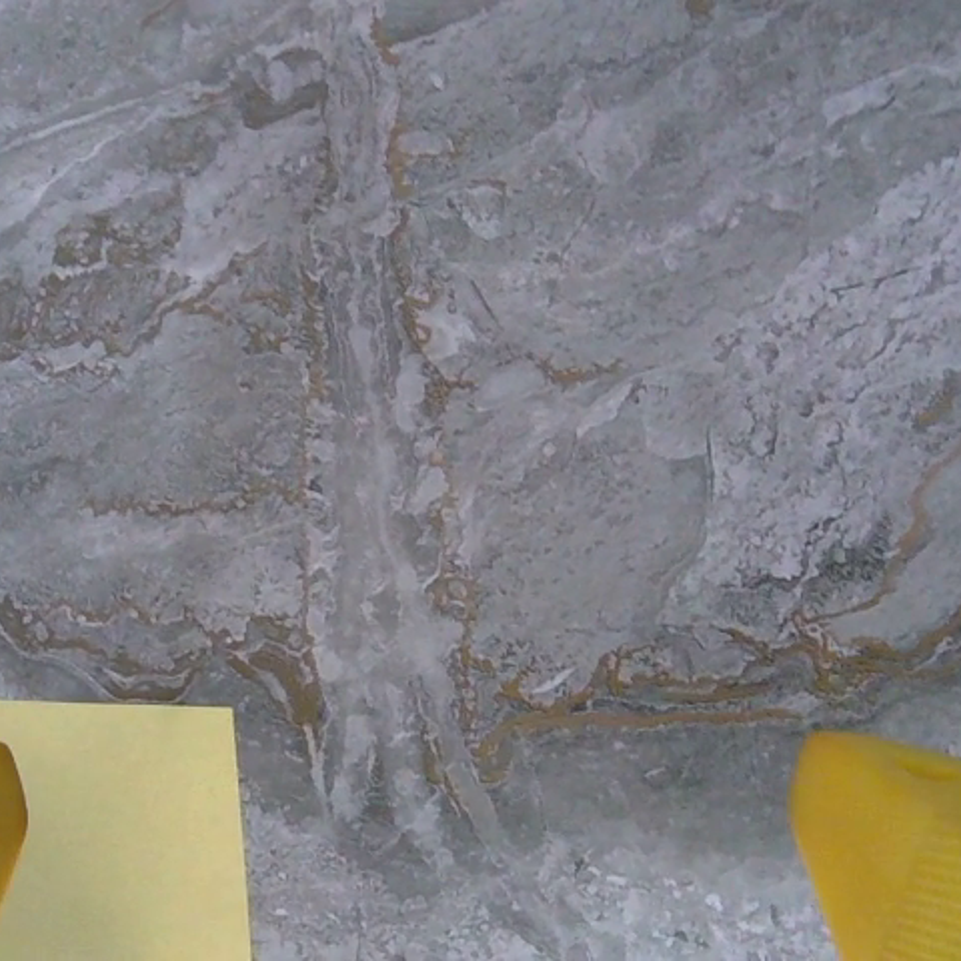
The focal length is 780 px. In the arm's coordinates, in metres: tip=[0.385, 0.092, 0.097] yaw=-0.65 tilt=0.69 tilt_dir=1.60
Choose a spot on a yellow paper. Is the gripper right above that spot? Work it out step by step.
Yellow paper: at (129, 871)
Where the gripper would land: (581, 672)
Offset right in the picture ≈ -0.128 m
Offset up in the picture ≈ -0.062 m
Picture right, in the arm's axes = (cos(yaw), sin(yaw)) = (cos(-0.65), sin(-0.65)) = (0.796, -0.605)
Picture up, in the arm's axes = (-sin(yaw), cos(yaw)) = (0.605, 0.796)
Move = offset right · picture right + offset up · picture up = -0.128 · (0.796, -0.605) + (-0.062) · (0.605, 0.796) = (-0.139, 0.028) m
Goal = tip + move = (0.385, 0.092) + (-0.139, 0.028) = (0.246, 0.120) m
Length of the move = √((-0.139)² + 0.028²) = 0.142 m
Lined up (within 0.02 m)? 0.142 ≥ 0.02, so no
